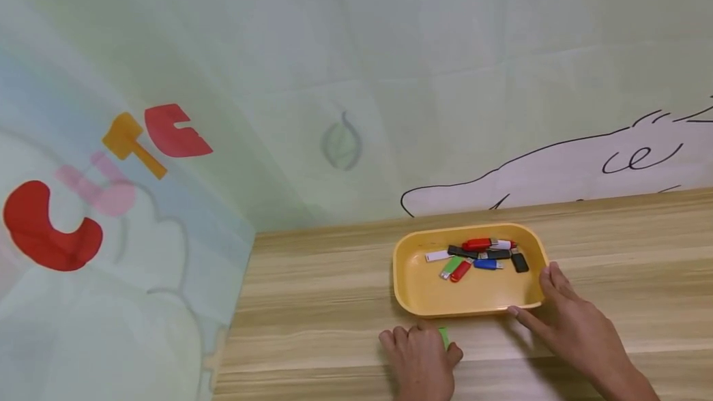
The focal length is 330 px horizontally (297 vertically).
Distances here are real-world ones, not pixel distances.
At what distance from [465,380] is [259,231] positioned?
0.50 metres

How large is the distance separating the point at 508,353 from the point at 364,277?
27.4 centimetres

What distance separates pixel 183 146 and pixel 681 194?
86.1 cm

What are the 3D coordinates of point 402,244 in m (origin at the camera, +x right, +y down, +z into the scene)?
(0.085, 0.090, 0.602)

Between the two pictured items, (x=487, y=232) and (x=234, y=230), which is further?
(x=234, y=230)

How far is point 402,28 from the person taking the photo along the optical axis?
383 millimetres

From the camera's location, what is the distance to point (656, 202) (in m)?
0.57

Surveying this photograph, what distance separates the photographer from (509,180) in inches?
23.04

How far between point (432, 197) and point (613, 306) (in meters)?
0.35

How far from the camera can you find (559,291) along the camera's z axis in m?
0.43

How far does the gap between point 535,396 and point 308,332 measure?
1.202ft

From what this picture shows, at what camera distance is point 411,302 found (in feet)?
1.80

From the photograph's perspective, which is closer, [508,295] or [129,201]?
[129,201]

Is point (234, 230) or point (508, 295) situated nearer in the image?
point (508, 295)

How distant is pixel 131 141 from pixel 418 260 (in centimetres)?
47.7

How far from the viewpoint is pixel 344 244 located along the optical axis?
2.208ft

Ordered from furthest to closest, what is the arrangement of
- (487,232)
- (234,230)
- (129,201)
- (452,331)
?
(234,230), (487,232), (452,331), (129,201)

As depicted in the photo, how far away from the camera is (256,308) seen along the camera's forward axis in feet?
2.06

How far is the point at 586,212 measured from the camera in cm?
59.8

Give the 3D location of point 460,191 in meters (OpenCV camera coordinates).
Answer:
(0.193, -0.019, 0.607)

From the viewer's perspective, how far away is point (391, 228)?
671 mm

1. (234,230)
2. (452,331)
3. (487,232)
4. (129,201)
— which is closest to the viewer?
(129,201)

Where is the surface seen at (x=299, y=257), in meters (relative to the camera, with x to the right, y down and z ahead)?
(-0.112, 0.126, 0.674)
